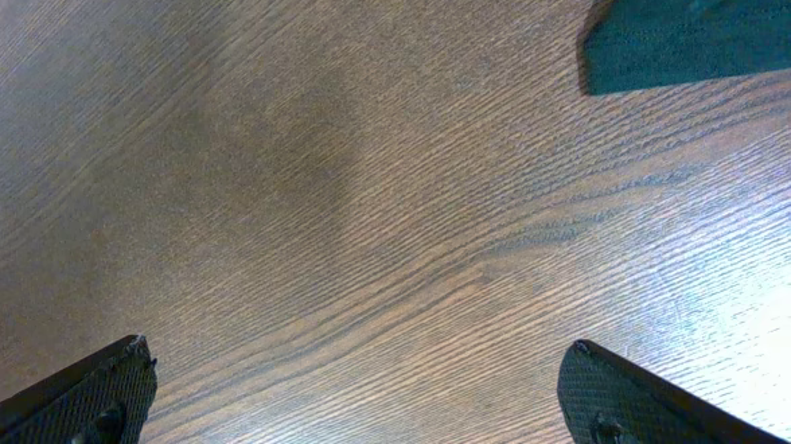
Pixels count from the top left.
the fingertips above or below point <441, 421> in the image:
Above.
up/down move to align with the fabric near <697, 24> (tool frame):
Up by 6 cm.
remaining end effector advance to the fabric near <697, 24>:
12 cm.
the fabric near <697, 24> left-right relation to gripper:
Right.
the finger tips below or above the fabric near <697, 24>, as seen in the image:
Below.
